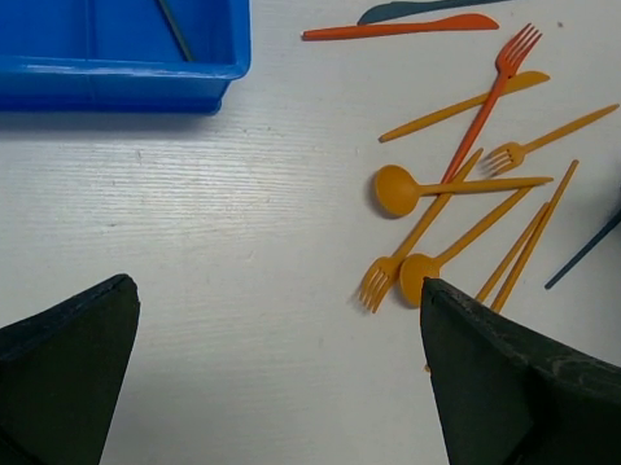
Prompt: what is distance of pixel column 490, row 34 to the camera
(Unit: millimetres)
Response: roughly 457 millimetres

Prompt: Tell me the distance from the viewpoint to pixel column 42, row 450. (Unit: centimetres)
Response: roughly 9.4 centimetres

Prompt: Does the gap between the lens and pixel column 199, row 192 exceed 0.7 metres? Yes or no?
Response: no

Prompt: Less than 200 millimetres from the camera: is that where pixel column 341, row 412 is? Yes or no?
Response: no

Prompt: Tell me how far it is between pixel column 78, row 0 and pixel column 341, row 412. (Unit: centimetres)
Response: roughly 35.2 centimetres

